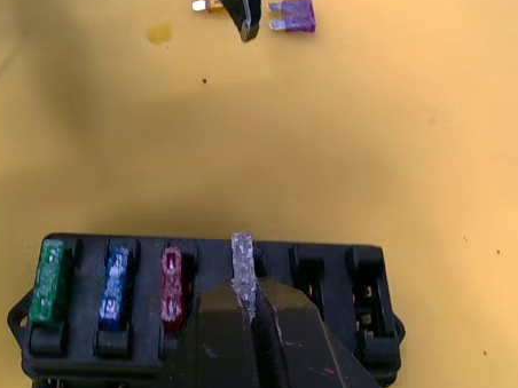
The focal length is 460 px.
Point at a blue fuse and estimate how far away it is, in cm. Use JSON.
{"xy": [111, 314], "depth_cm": 10.8}
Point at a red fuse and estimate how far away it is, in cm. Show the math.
Pixel: (175, 286)
Endpoints: (174, 332), (176, 248)
Size in the image = √((176 − 174)² + (332 − 248)²) = 84 px
Physical size ≈ 2.1 cm
Distance from the camera = focal length × physical size / size in the image = 460 × 2.1 / 84 = 11.5 cm
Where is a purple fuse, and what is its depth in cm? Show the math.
Pixel: (298, 14)
Endpoints: (271, 20), (313, 13)
Size in the image = √((313 − 271)² + (20 − 13)²) = 43 px
Physical size ≈ 1.8 cm
Distance from the camera = focal length × physical size / size in the image = 460 × 1.8 / 43 = 19.3 cm
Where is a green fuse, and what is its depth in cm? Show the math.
Pixel: (50, 294)
Endpoints: (45, 324), (60, 241)
Size in the image = √((60 − 45)² + (324 − 241)²) = 84 px
Physical size ≈ 2.1 cm
Distance from the camera = focal length × physical size / size in the image = 460 × 2.1 / 84 = 11.5 cm
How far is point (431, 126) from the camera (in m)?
0.17
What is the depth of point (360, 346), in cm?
11.2
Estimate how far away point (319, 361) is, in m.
0.07
